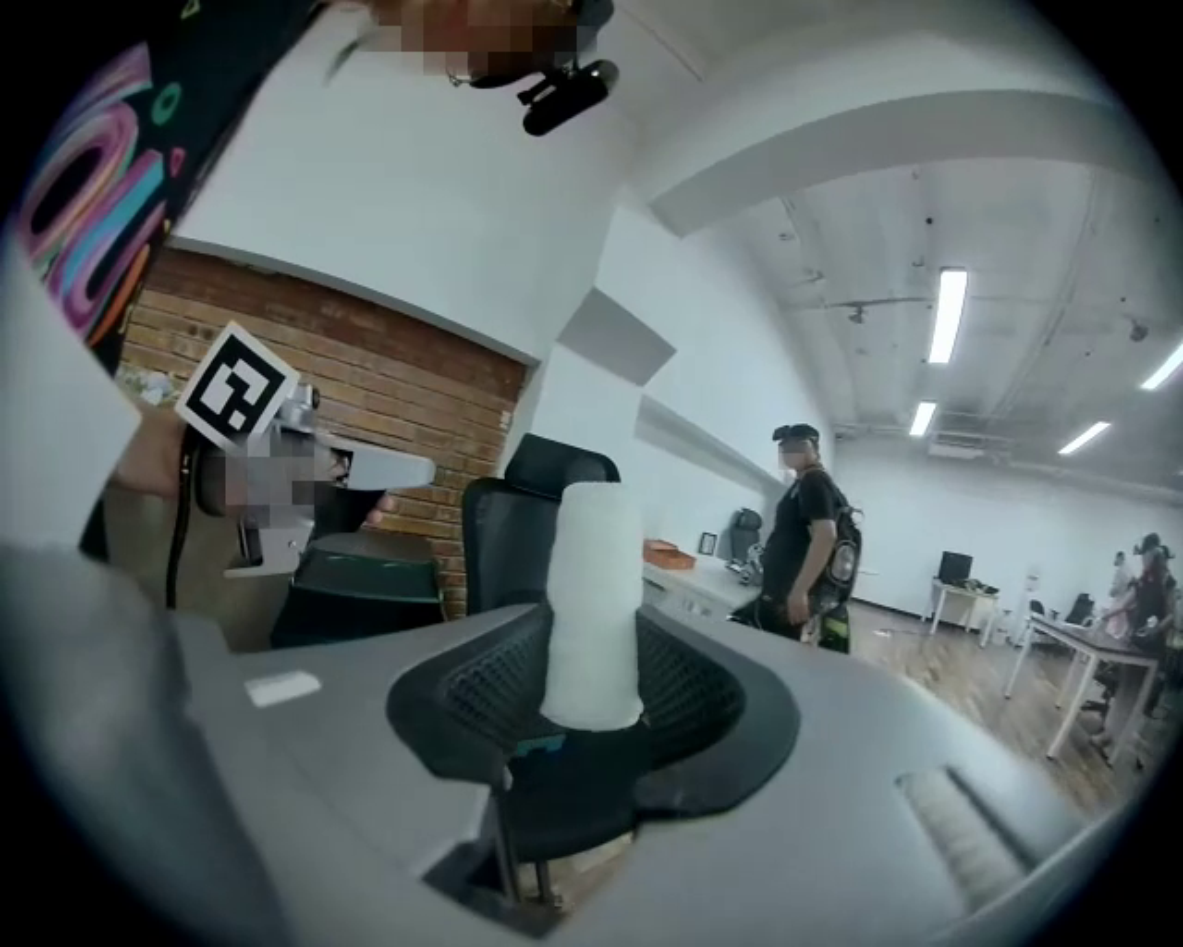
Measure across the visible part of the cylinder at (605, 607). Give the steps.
True span ≈ 3.5 cm
Endpoints: (549, 607), (638, 607)
Apparent span = 638 − 549 = 89 px
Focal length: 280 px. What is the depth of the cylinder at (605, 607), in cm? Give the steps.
Depth = focal length × true span / apparent span = 280 × 3.5 / 89 = 11.0 cm
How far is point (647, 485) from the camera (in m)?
1.452
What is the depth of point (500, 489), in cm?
72.5
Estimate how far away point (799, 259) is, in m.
1.552
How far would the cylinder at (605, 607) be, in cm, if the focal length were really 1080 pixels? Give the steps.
Depth = focal length × true span / apparent span = 1080 × 3.5 / 89 = 42.5 cm
